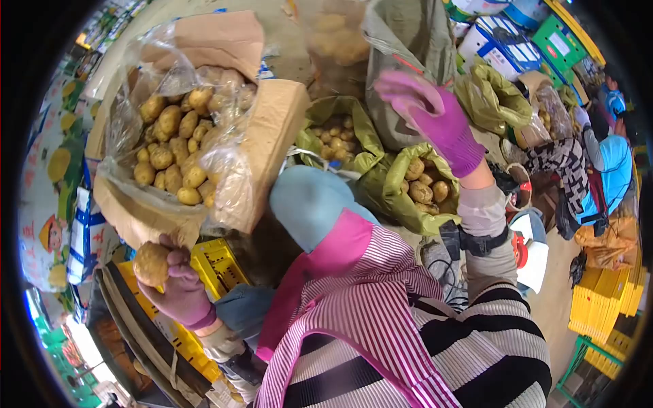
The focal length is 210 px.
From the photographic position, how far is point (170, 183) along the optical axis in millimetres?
427

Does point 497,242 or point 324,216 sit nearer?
point 497,242

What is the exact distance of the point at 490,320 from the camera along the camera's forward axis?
0.159 metres

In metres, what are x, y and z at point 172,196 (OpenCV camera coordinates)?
(-0.439, -0.064, 0.432)

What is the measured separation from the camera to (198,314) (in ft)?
0.857

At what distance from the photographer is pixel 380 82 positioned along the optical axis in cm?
22.1

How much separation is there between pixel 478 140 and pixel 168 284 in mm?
1247

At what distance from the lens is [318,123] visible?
0.736 metres

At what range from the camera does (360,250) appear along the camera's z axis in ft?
1.265

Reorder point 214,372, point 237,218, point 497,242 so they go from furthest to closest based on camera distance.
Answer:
1. point 214,372
2. point 237,218
3. point 497,242

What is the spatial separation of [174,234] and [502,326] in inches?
18.99

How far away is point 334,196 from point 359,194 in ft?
1.262

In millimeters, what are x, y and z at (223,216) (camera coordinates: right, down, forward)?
(-189, -6, 315)

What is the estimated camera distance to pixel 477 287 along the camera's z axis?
273mm

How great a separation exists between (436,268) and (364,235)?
607mm

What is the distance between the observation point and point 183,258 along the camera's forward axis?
0.834ft

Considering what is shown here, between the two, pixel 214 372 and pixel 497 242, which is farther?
pixel 214 372

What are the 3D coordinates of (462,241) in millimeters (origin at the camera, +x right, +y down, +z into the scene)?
(199, 34, 285)

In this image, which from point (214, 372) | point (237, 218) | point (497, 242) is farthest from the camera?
point (214, 372)

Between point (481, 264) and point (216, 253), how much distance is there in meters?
0.885

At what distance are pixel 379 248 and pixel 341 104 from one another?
46.3 cm

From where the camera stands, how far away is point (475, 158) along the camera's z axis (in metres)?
0.196
